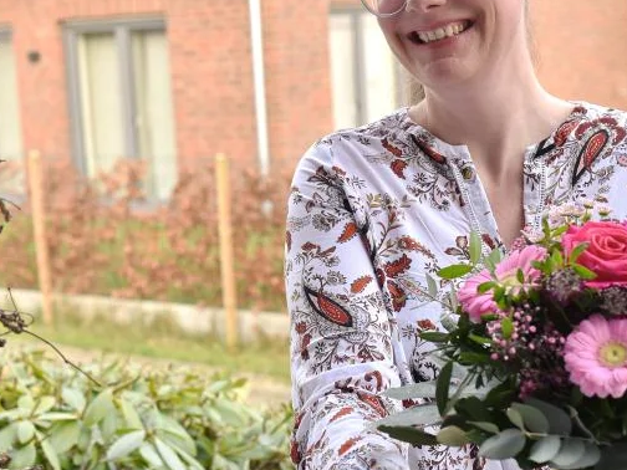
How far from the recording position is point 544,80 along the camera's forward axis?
11157mm

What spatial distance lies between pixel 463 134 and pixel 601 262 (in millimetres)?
686

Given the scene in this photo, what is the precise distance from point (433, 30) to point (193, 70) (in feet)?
31.8

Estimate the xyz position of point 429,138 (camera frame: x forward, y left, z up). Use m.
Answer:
(2.31, -0.18, 0.15)

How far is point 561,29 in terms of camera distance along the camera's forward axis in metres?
11.1

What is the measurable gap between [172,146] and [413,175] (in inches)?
392

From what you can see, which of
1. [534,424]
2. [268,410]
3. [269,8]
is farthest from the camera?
[269,8]

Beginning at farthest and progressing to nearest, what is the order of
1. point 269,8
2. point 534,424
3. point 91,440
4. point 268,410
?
point 269,8 > point 268,410 > point 91,440 > point 534,424

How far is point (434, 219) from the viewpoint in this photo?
7.32ft

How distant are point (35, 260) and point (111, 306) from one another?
918 mm

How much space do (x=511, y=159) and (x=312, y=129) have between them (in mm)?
9021

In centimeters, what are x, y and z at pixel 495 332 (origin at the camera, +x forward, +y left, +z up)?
(173, -22, -12)

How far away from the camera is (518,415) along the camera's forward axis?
1689 millimetres

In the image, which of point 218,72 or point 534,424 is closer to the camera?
point 534,424

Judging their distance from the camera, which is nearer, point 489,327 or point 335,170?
point 489,327

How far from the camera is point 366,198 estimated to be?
223cm

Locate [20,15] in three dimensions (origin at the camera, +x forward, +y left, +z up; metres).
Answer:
(12.77, 2.56, 1.92)

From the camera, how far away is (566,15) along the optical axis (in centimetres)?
1138

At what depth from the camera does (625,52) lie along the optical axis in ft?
40.9

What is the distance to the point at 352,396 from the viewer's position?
2.06m

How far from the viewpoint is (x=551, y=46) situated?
10657 millimetres

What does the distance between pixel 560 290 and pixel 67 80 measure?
1130 cm

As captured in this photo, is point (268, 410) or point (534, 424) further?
point (268, 410)
